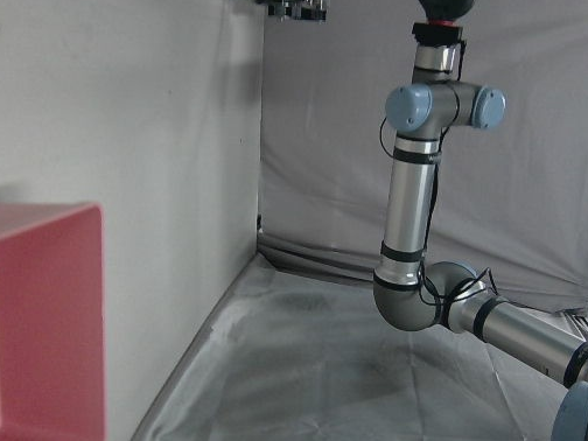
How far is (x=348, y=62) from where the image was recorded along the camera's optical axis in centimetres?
137.8

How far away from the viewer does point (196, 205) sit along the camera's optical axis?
3.354 feet

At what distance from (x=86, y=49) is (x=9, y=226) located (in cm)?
30.4

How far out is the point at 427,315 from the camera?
40.10 inches

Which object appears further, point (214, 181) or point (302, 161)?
point (302, 161)

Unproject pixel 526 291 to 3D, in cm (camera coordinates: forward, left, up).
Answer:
(142.2, -62.8, -19.1)

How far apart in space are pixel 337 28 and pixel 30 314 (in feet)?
3.583

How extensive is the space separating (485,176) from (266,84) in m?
0.624

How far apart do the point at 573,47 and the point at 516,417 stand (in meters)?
0.862

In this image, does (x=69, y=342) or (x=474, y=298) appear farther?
(x=474, y=298)

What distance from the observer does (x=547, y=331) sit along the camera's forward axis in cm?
90.7

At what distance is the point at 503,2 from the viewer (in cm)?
125.8

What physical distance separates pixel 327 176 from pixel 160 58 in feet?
2.421

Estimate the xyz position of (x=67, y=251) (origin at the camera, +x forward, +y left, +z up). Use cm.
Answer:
(47.8, 19.6, -2.7)

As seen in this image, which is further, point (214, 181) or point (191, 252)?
point (214, 181)

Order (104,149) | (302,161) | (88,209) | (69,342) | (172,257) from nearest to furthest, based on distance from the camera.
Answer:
(88,209) < (69,342) < (104,149) < (172,257) < (302,161)

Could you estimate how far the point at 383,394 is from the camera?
3.415 ft

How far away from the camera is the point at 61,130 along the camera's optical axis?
0.579 meters

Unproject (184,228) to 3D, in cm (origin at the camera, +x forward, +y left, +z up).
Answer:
(97.0, 19.4, -1.3)

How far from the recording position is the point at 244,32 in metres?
1.215

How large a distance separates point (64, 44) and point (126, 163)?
0.637 feet

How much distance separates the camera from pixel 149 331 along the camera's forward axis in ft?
2.840

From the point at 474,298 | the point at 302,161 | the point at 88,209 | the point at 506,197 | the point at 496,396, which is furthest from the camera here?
the point at 302,161
